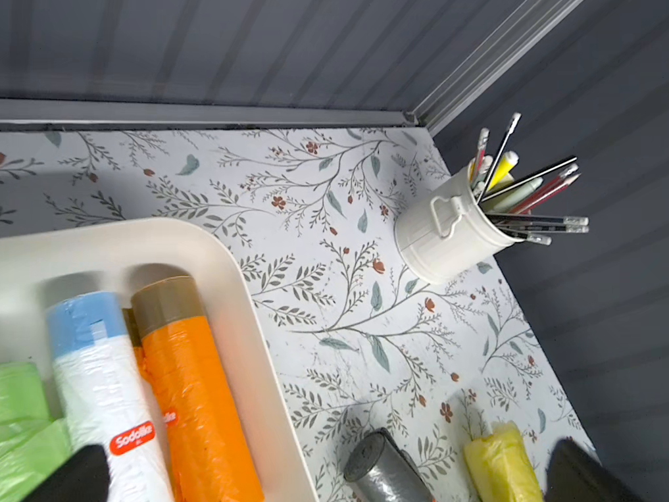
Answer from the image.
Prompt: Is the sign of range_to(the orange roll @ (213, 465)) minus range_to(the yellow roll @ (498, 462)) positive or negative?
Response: negative

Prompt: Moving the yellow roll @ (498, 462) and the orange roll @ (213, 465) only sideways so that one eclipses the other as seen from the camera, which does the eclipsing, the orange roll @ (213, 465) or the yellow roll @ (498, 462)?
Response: the orange roll

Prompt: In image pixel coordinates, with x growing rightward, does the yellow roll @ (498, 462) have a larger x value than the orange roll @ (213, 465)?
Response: yes

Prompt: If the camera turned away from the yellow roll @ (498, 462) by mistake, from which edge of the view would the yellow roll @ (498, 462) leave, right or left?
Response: right

